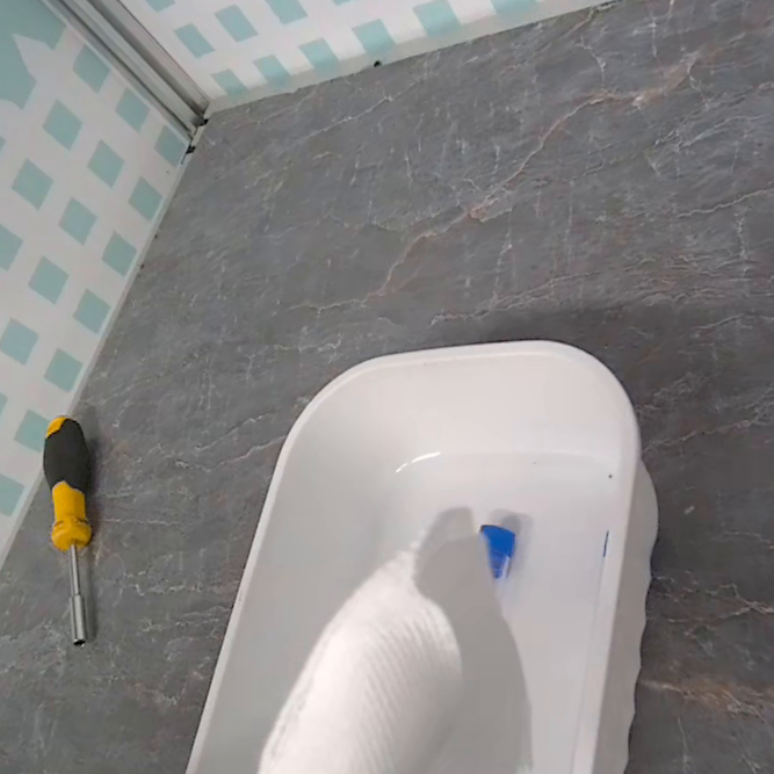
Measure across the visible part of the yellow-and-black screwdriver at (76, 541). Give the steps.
True span ≈ 16.7 cm
Edges: (62, 416), (87, 637)
Span in the image = √((87 − 62)² + (637 − 416)²) = 222 px
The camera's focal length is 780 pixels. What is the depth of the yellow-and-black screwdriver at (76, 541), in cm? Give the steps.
Distance from the camera = focal length × true span / span in the image = 780 × 16.7 / 222 = 58.7 cm
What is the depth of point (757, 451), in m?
0.300
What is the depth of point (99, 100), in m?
0.733
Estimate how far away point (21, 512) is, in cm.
72.9
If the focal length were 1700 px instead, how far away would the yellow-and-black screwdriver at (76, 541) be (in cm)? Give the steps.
Distance from the camera = focal length × true span / span in the image = 1700 × 16.7 / 222 = 127.9 cm
